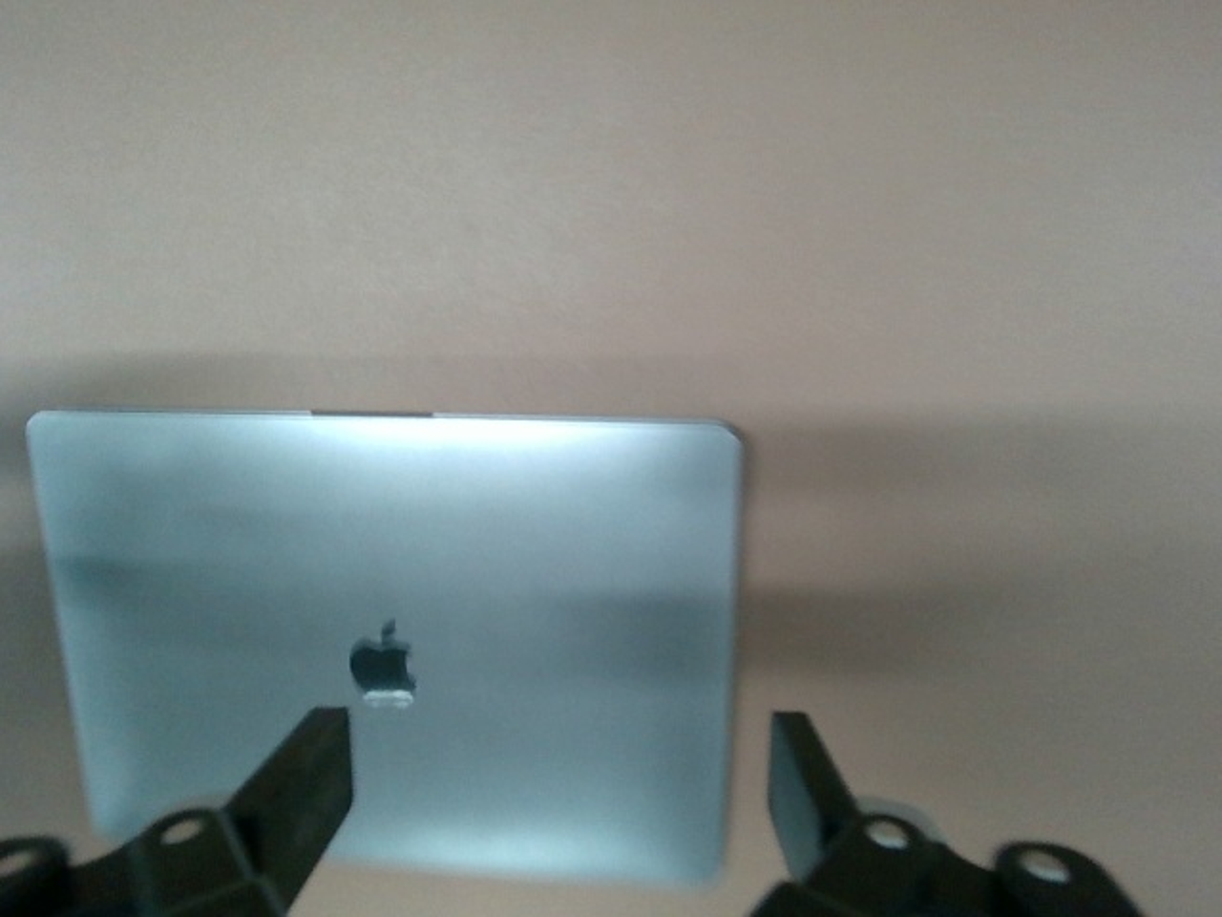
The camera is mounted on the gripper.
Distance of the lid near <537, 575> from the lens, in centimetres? Its depth is about 31.6cm.
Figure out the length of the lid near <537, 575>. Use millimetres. Probably 312mm.
